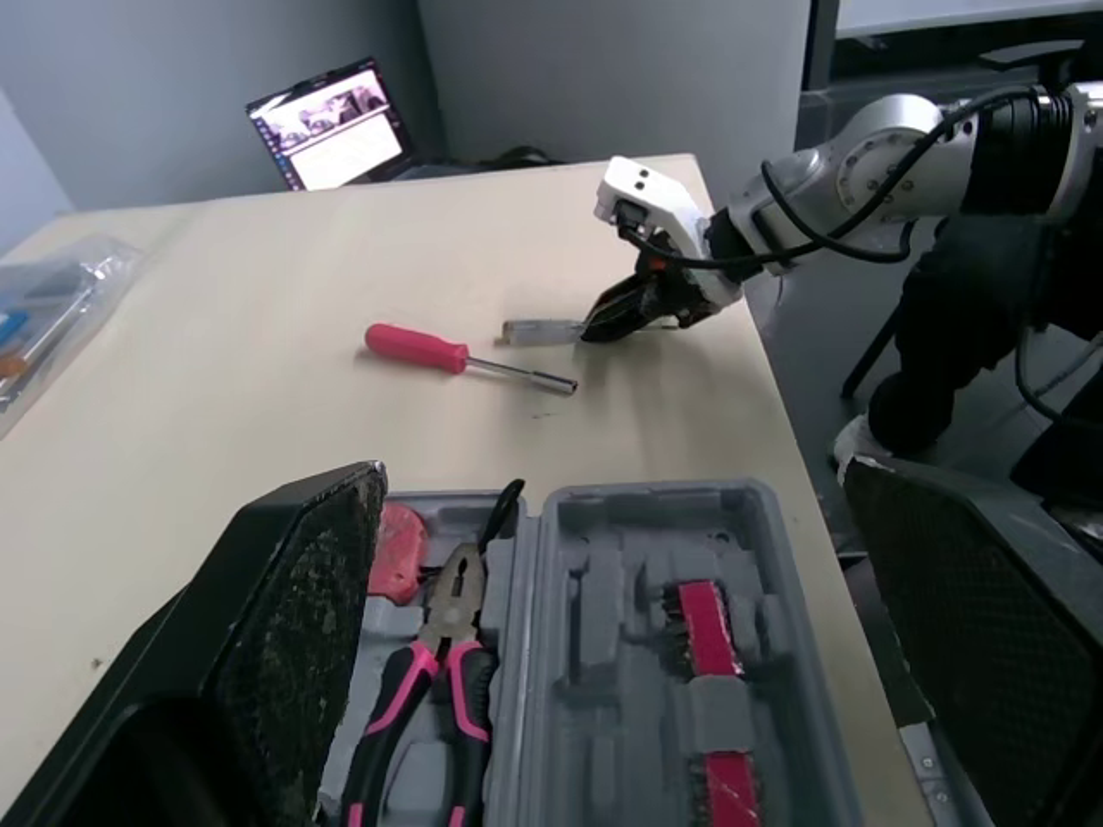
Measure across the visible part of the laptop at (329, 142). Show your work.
True size ≈ 21.5 cm
Endpoints: (276, 165), (399, 114)
Size in pixels = √((399 − 276)² + (165 − 114)²) = 133 px
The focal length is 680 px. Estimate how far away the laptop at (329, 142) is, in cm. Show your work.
Depth = focal length × true size / size in pixels = 680 × 21.5 / 133 = 109.9 cm
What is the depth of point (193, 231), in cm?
74.7
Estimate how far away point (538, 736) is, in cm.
26.2
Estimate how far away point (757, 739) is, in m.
0.25
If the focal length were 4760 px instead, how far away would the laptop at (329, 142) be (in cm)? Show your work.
Depth = focal length × true size / size in pixels = 4760 × 21.5 / 133 = 769.5 cm
